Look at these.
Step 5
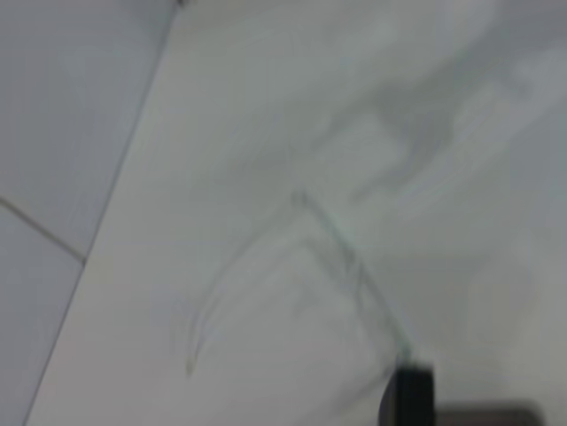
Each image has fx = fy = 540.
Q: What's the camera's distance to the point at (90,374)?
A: 0.439m
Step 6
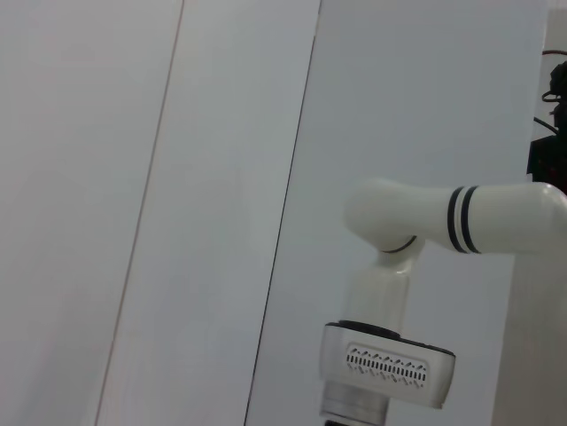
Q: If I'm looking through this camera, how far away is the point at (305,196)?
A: 0.930m
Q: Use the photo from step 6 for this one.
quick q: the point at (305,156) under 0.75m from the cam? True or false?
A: false
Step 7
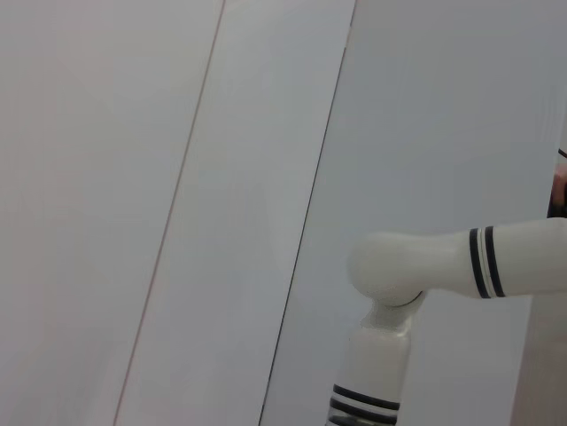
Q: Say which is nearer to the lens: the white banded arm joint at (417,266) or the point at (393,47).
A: the white banded arm joint at (417,266)
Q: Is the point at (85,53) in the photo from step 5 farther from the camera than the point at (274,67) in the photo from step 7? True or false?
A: false
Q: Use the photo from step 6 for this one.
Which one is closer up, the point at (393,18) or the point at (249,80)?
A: the point at (249,80)
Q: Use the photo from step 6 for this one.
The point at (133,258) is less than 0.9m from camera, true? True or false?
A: true
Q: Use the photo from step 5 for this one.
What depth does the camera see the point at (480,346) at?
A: 0.351m
